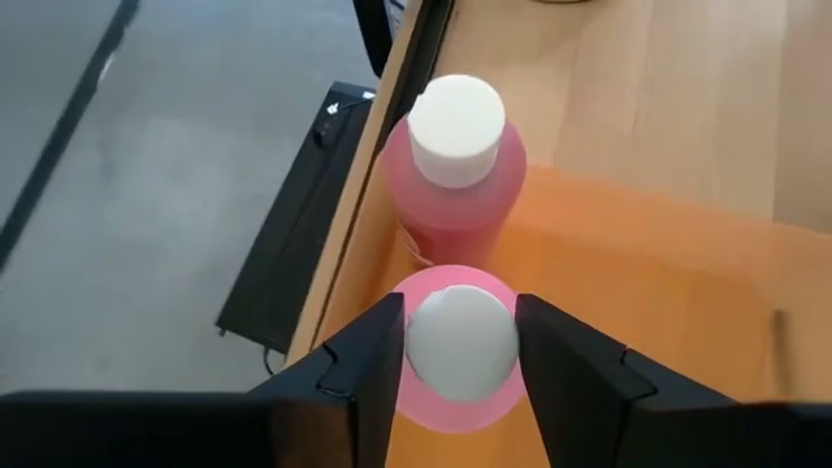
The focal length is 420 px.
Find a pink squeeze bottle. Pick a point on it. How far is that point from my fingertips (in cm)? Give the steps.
Where the fingertips would meet: at (458, 311), depth ≈ 11.0 cm
Pink squeeze bottle: at (455, 151), depth ≈ 11.6 cm
Ahead = object depth - fingertip depth = 11.6 - 11.0 = 0.6 cm
Right of the fingertips ≈ 0.0 cm
Down from the fingertips ≈ -4.3 cm
Distance = √(ahead² + right² + down²) = √(0.6² + 0.0² + (-4.3)²) = 4.3 cm
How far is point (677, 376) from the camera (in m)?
0.064
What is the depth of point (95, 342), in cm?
115.4
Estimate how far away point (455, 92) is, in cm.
11.7
